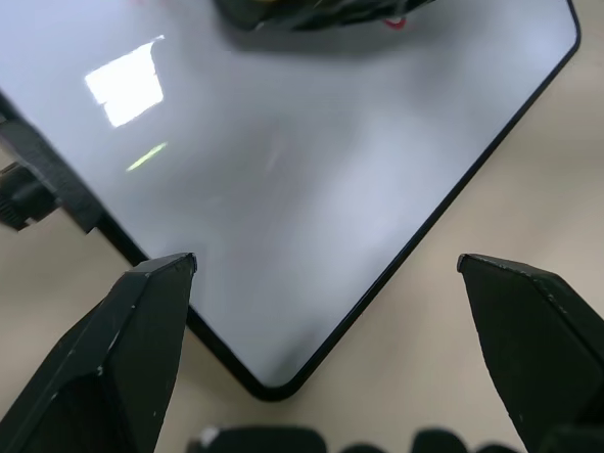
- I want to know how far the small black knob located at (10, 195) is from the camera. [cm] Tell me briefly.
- Along the camera's viewing axis, the small black knob located at (10, 195) is 8.3 centimetres out.
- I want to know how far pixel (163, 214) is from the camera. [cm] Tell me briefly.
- Along the camera's viewing axis, pixel (163, 214) is 11.1 centimetres out.
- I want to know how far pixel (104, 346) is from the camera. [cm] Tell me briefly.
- Along the camera's viewing axis, pixel (104, 346) is 6.1 centimetres out.
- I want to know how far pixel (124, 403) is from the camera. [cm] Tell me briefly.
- Along the camera's viewing axis, pixel (124, 403) is 6.3 centimetres out.
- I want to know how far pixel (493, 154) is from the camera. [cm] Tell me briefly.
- Along the camera's viewing axis, pixel (493, 154) is 19.5 centimetres out.
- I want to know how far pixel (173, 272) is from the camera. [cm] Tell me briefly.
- Along the camera's viewing axis, pixel (173, 272) is 8.7 centimetres out.
